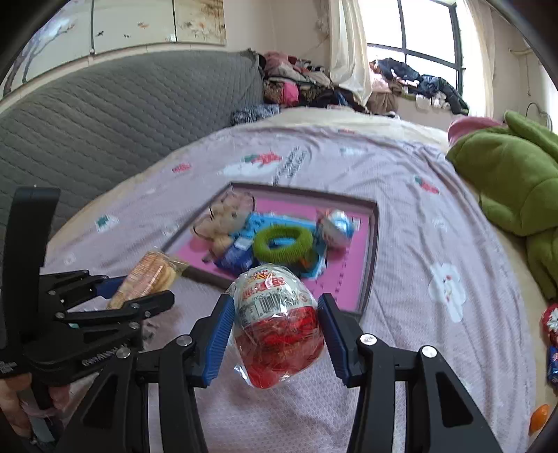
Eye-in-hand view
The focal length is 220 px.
Seen from the camera, the wrapped egg at 277,320 lies at a depth of 10.0 centimetres.
The point at 215,130 has a depth from the camera of 107.1 centimetres.
The distance from the camera to the point at 349,241 is 27.1 centimetres.
Measured from the camera, the point at 141,235 is 36.8 centimetres away.
